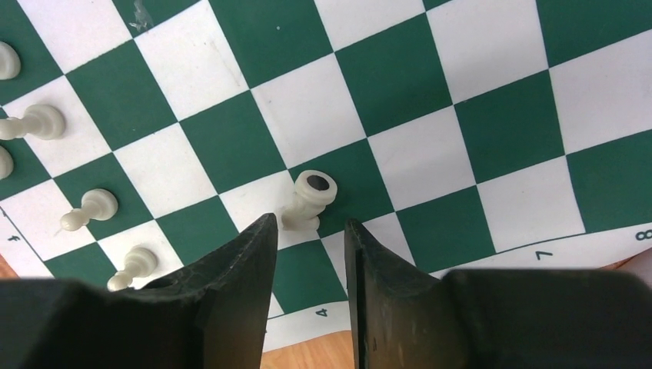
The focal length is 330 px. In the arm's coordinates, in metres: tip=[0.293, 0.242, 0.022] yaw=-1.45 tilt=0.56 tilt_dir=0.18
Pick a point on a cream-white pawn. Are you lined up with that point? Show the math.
Cream-white pawn: at (41, 122)
Spot straight below the gripper: (309, 221)
Error right in the picture ≈ -0.116 m
Error up in the picture ≈ 0.045 m
Picture right, in the arm's axes = (cos(yaw), sin(yaw)) = (cos(-1.45), sin(-1.45)) = (0.121, -0.993)
Picture up, in the arm's axes = (-sin(yaw), cos(yaw)) = (0.993, 0.121)
Move = error right * picture right + error up * picture up = -0.116 * (0.121, -0.993) + 0.045 * (0.993, 0.121) = (0.031, 0.121) m
New position = tip + move = (0.293, 0.242) + (0.031, 0.121) = (0.324, 0.363) m
Distance to move = sqrt(0.031^2 + 0.121^2) = 0.125 m
Lined up (within 0.02 m)? 0.125 >= 0.02, so no
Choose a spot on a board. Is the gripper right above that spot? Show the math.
Board: at (465, 105)
Spot straight below the gripper: (309, 221)
Error right in the picture ≈ 0.064 m
Error up in the picture ≈ 0.051 m
Picture right, in the arm's axes = (cos(yaw), sin(yaw)) = (cos(-1.45), sin(-1.45)) = (0.121, -0.993)
Picture up, in the arm's axes = (-sin(yaw), cos(yaw)) = (0.993, 0.121)
Move = error right * picture right + error up * picture up = 0.064 * (0.121, -0.993) + 0.051 * (0.993, 0.121) = (0.058, -0.057) m
New position = tip + move = (0.293, 0.242) + (0.058, -0.057) = (0.351, 0.185) m
Distance to move = sqrt(0.058^2 + (-0.057)^2) = 0.081 m
Lined up (within 0.02 m)? 0.081 >= 0.02, so no
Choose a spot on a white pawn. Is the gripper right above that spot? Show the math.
White pawn: at (98, 209)
Spot straight below the gripper: (309, 221)
Error right in the picture ≈ -0.100 m
Error up in the picture ≈ 0.005 m
Picture right, in the arm's axes = (cos(yaw), sin(yaw)) = (cos(-1.45), sin(-1.45)) = (0.121, -0.993)
Picture up, in the arm's axes = (-sin(yaw), cos(yaw)) = (0.993, 0.121)
Move = error right * picture right + error up * picture up = -0.100 * (0.121, -0.993) + 0.005 * (0.993, 0.121) = (-0.007, 0.100) m
New position = tip + move = (0.293, 0.242) + (-0.007, 0.100) = (0.286, 0.342) m
Distance to move = sqrt((-0.007)^2 + 0.100^2) = 0.100 m
Lined up (within 0.02 m)? 0.100 >= 0.02, so no
